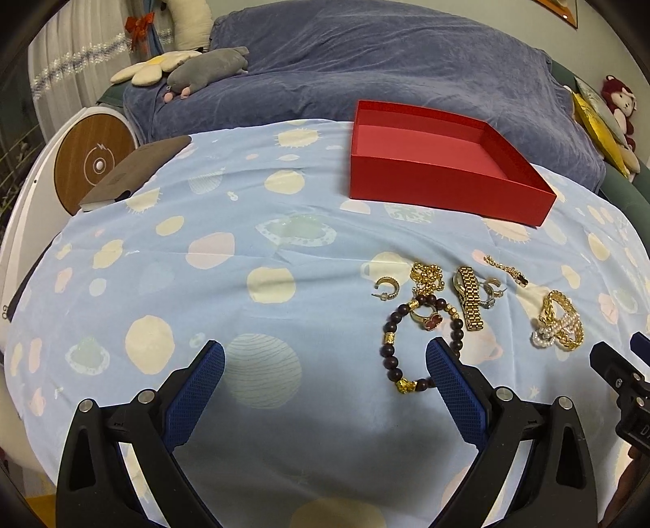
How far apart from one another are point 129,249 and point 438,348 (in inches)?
11.46

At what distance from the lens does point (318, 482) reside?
10.0cm

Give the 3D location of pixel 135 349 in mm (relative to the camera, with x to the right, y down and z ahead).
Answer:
(-146, 58, 145)

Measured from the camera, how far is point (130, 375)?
0.433ft

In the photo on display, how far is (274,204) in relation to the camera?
0.240m

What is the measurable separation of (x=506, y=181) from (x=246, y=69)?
1371 millimetres

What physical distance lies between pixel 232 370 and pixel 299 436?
57mm

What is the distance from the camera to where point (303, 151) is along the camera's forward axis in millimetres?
317

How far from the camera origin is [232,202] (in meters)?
0.247

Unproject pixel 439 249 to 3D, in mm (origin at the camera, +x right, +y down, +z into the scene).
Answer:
(92, -19, 190)

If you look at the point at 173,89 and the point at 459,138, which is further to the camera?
the point at 173,89

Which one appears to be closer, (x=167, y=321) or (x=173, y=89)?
(x=167, y=321)

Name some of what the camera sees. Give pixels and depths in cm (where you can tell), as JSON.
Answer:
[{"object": "blue spotted cloth", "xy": [228, 284], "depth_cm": 18.1}, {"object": "gold chain", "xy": [427, 276]}, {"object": "brown notebook", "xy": [134, 175], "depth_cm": 29.8}, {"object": "dark bead bracelet", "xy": [419, 345]}, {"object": "empty red box", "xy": [443, 191], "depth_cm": 21.9}, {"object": "gold watch band", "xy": [469, 299]}]

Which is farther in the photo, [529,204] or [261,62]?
[261,62]

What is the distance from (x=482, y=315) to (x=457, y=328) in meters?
0.029

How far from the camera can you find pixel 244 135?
366 mm

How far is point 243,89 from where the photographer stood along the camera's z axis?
0.710 m

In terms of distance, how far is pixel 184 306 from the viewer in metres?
0.170
